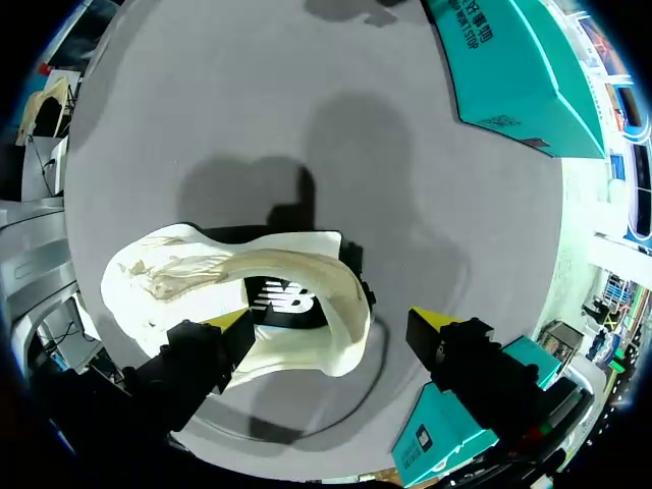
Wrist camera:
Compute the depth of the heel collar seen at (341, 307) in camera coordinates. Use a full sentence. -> The range from the camera to the heel collar seen at (341, 307) is 11.5 cm.
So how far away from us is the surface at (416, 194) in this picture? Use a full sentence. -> From where the picture was taken, the surface at (416, 194) is about 21.0 cm away.
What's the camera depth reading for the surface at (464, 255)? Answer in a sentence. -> The camera's distance to the surface at (464, 255) comes out to 23.3 cm.
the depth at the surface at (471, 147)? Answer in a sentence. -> The camera's distance to the surface at (471, 147) comes out to 20.7 cm.
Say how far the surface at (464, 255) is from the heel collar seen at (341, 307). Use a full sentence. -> Measured in 3D, the distance from the surface at (464, 255) to the heel collar seen at (341, 307) is 20.0 cm.
